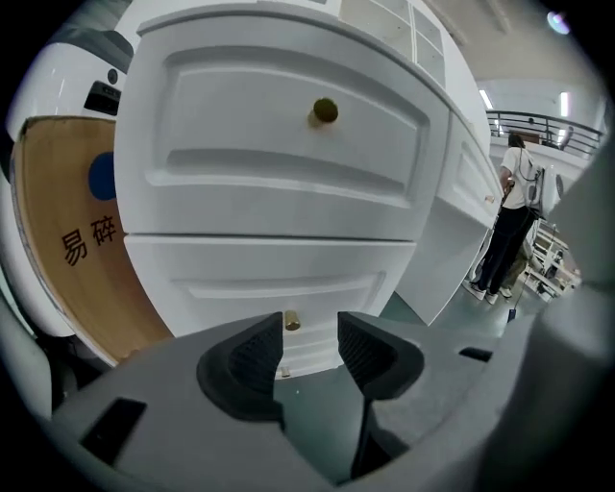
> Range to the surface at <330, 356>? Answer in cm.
Roughly 33.3 cm.
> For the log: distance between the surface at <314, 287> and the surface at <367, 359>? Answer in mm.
125 mm or so.
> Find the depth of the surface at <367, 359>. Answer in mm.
Around 60 mm.
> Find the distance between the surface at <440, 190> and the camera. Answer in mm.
172 mm, roughly.
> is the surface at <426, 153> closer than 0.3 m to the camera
Yes
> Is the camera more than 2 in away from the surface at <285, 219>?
Yes
